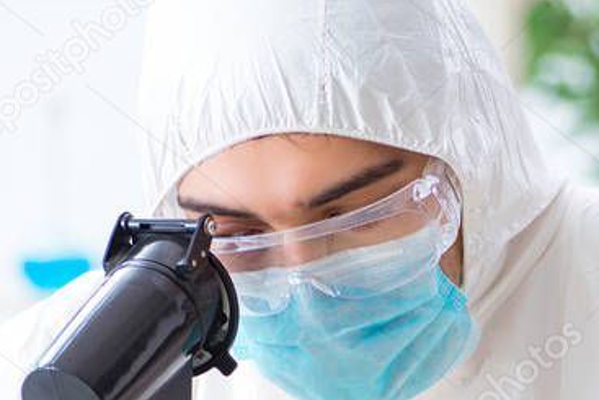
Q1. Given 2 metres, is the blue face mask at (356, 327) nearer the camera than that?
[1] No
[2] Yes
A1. [2]

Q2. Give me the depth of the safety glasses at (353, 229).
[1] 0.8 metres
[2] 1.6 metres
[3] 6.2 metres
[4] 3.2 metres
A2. [2]

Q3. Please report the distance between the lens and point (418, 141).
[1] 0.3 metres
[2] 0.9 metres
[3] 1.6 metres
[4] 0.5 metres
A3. [3]

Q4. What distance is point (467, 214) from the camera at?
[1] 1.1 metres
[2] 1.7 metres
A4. [2]

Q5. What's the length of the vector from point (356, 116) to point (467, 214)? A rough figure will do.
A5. 0.1 metres

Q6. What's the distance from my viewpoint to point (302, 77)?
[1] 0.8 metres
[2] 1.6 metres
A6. [2]

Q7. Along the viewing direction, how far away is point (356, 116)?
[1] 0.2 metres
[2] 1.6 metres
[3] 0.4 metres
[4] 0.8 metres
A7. [2]

